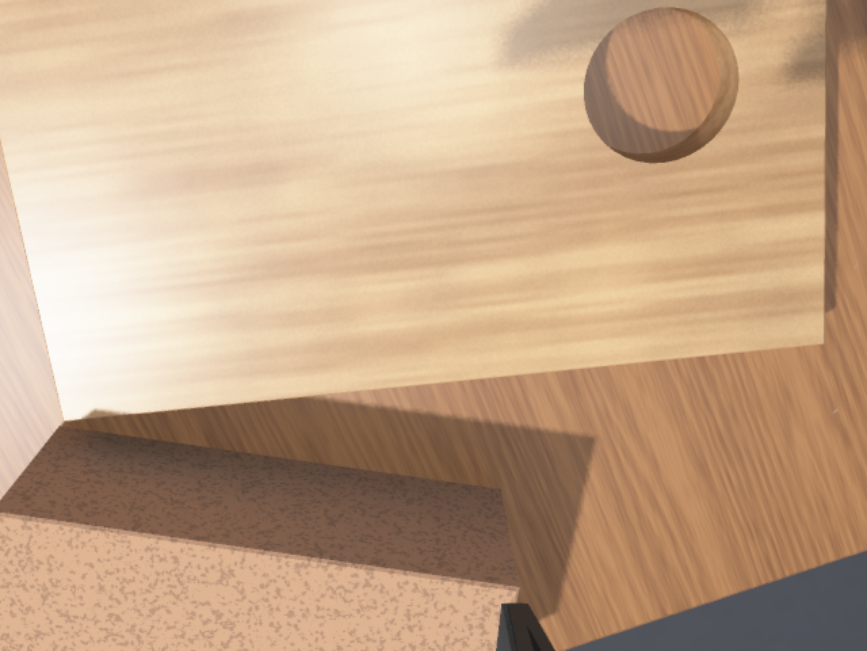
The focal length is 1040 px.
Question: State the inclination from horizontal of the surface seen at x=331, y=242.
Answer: 0°

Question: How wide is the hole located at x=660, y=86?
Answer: 3.9 cm

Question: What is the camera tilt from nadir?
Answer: 18°

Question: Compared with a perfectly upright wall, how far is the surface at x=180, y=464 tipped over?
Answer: 0°

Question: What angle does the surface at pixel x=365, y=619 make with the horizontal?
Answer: 0°

